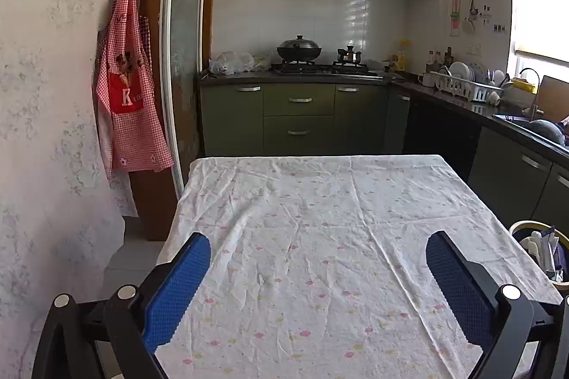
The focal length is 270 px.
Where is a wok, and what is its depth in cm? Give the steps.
Position in the image: (299, 53)
Edge pixels: (276, 48), (321, 48)
Size in the image = 321 - 276 = 45 px
True size ≈ 31.1 cm
Depth = focal length × true size / size in the image = 270 × 31.1 / 45 = 186.6 cm
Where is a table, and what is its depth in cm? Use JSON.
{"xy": [318, 207], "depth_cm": 48.1}
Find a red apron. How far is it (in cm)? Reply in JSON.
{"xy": [129, 103], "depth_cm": 86.6}
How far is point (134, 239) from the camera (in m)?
1.23
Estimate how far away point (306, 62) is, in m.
1.84
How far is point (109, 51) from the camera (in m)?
0.76
